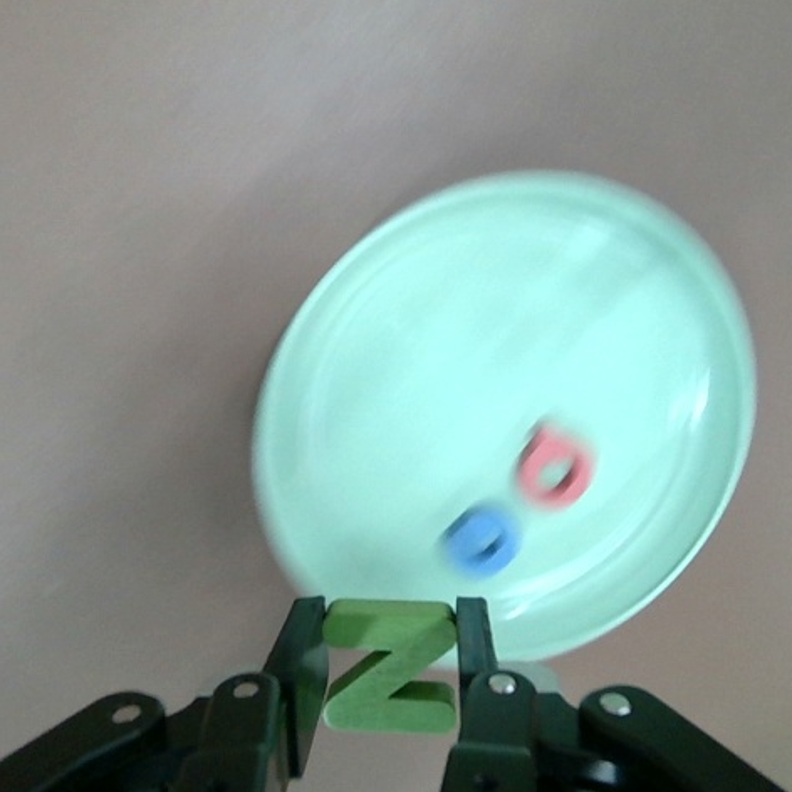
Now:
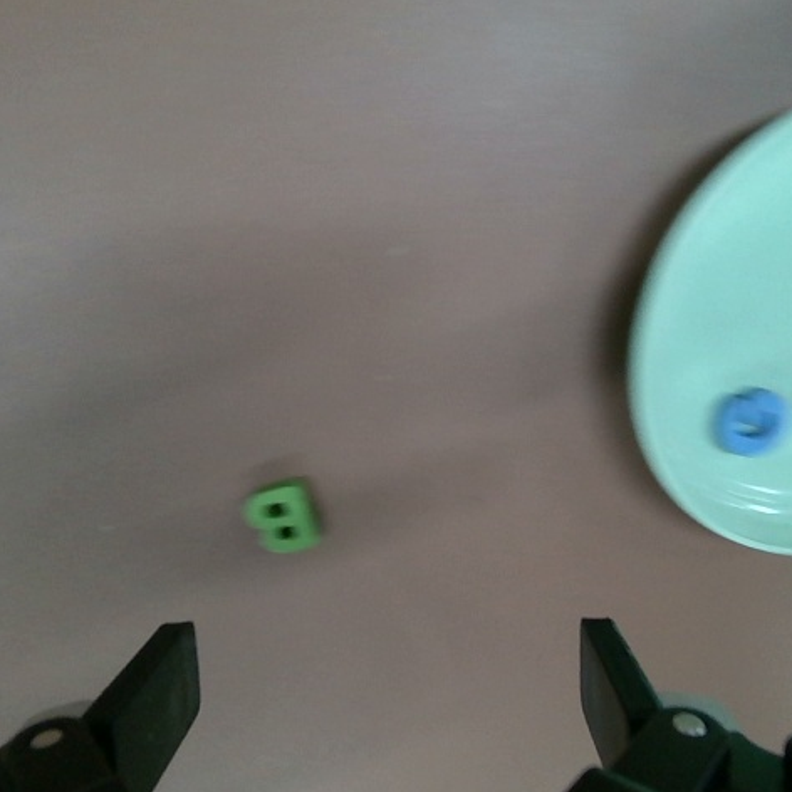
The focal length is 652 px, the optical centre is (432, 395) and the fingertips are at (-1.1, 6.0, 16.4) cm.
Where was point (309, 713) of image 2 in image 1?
out of view
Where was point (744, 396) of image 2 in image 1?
[463, 523]
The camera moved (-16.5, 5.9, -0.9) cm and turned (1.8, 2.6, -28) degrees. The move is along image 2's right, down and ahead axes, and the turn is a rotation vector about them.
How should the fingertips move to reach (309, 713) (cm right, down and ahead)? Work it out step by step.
Match in image 1: out of view, so can't triangulate
Depth by eye ≈ 32.5 cm
Right of the camera ≈ -6.2 cm
Down from the camera ≈ 16.0 cm
Offset = (right, down, depth) − fingertips = (-6.2, 16.0, 32.5) − (-1.1, 6.0, 16.4) = (-5.1, 10.0, 16.1) cm
Between the fingers? no
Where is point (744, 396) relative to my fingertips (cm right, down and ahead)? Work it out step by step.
Match in image 1: (463, 523)
Lens distortion: small
With the camera's turn undone = (463, 523) rotated by (-1.8, -2.6, 28) degrees = (366, 536)
Disparity in x = 366 − 744 = -378 px
Pixels from centre = 366 − 432 = -66 px
Depth = (focal length × move right − pixels from centre × move ahead) / disparity = (652 × (-16.5) − (-66) × (-0.9)) / (-378) = (-10758 − 59.4) / (-378) = -10817.4 / (-378) = 28.6 cm
Right of the camera = (x − centre x) × depth / focal length = (744 − 432) × 28.6 / 652 = 13.7 cm
Down from the camera = (y − centre y) × depth / focal length = (396 − 395) × 28.6 / 652 = 0.0 cm
Offset = (right, down, depth) − fingertips = (13.7, 0.0, 28.6) − (-1.1, 6.0, 16.4) = (14.8, -6.0, 12.2) cm
Between the fingers? no
